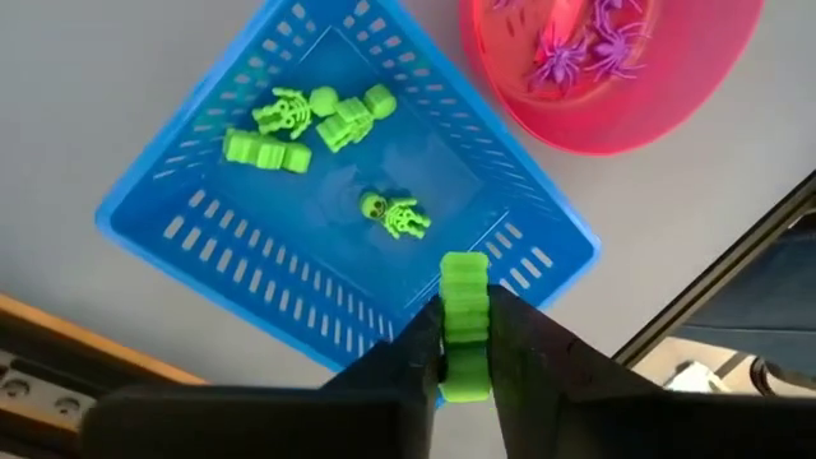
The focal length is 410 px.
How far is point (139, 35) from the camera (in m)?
0.157
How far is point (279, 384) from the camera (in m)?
0.243
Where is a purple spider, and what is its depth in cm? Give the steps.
Pixel: (613, 49)
Edge pixels: (613, 30), (616, 76)
Size in the image = √((616 − 613)² + (76 − 30)²) = 46 px
Actual size ≈ 2.0 cm
Distance = focal length × actual size / size in the image = 410 × 2.0 / 46 = 17.8 cm
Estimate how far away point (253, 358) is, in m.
0.232
